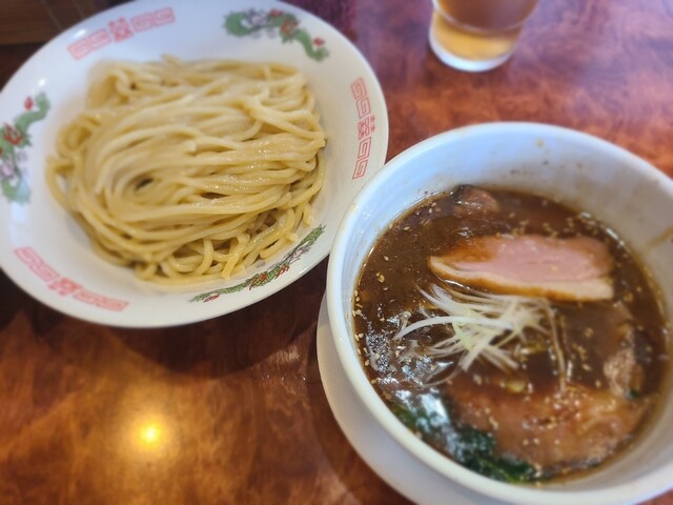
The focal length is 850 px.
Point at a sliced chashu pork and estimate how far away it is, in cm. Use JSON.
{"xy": [549, 422], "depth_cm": 33.4}
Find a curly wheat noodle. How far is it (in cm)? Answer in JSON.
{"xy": [191, 166], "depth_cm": 46.1}
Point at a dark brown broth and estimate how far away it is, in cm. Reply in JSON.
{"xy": [539, 369], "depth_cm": 34.3}
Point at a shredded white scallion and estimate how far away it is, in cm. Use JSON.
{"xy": [482, 327], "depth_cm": 35.0}
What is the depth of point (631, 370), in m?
0.342
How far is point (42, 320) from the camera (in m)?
0.436
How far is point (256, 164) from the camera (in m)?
0.467
